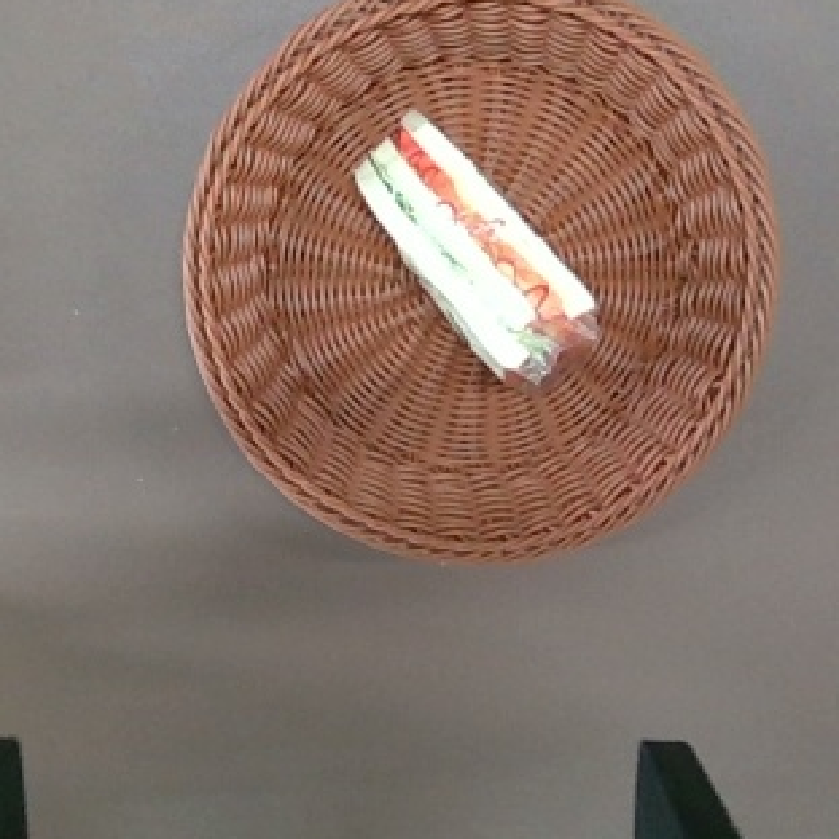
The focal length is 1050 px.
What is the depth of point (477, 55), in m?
0.522
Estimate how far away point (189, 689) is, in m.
0.621
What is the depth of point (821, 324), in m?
0.575
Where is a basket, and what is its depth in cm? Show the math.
Pixel: (340, 380)
Endpoints: (184, 263), (775, 263)
Size in the image = 775 − 184 = 591 px
Actual size ≈ 28.9 cm
Distance from the camera = focal length × actual size ÷ size in the image = 1050 × 28.9 ÷ 591 = 51.3 cm
